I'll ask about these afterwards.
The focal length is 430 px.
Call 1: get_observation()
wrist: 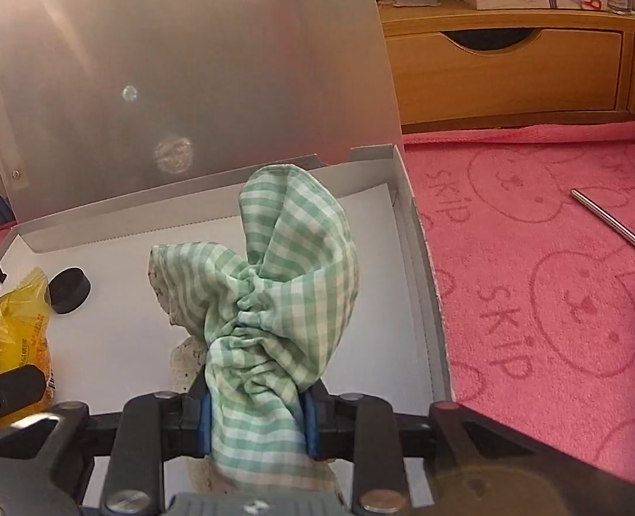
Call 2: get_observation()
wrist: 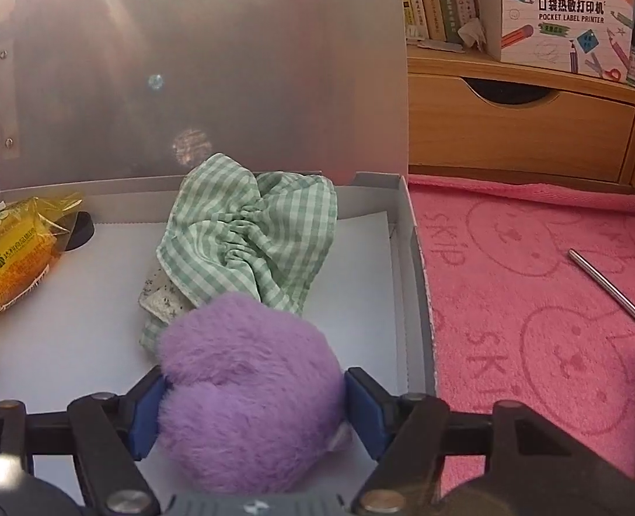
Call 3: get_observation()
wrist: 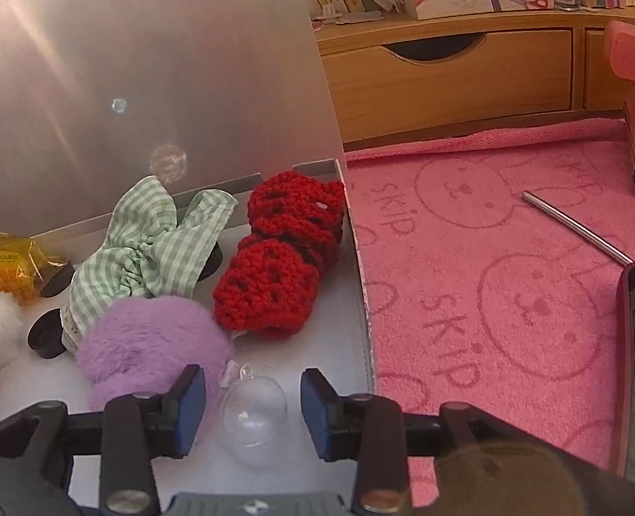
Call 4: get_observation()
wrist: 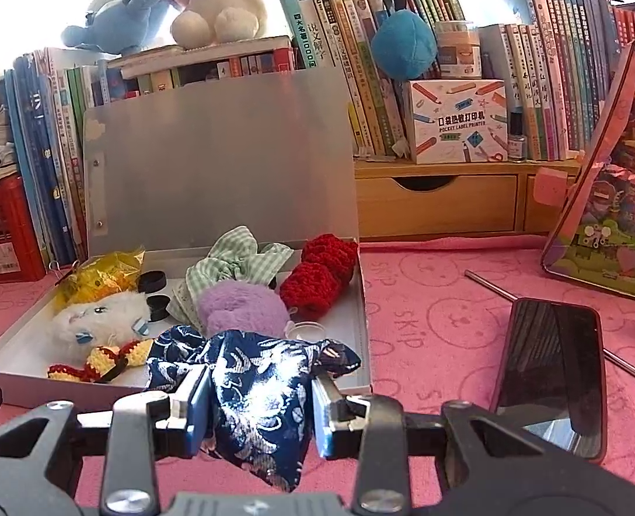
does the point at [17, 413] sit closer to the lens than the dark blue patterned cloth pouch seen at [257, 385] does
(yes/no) no
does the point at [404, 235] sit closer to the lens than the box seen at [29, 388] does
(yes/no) no
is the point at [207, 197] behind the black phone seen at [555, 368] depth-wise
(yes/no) yes
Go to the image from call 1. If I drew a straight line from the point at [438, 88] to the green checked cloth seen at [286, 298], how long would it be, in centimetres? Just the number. 23.9
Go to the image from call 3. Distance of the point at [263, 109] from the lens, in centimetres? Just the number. 26.3
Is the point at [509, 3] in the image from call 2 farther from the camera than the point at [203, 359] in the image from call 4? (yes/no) yes
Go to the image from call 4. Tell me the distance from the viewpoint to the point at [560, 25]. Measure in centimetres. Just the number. 43.7
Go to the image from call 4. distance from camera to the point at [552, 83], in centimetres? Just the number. 45.4
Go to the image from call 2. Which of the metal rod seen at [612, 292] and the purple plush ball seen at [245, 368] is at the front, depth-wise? purple plush ball
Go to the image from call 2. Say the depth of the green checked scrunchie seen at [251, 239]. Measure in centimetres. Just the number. 19.6
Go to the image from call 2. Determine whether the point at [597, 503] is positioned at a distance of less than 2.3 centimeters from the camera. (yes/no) no
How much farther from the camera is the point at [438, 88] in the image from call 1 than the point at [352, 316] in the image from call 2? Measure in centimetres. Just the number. 8.4
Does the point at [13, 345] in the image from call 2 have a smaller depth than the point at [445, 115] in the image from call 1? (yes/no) yes
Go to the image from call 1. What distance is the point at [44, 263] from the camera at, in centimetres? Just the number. 29.5
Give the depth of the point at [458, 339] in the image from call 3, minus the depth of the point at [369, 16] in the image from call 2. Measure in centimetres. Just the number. -4.4
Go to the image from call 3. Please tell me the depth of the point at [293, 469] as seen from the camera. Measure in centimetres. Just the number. 15.6
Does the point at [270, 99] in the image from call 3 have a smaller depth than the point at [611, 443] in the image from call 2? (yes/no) no
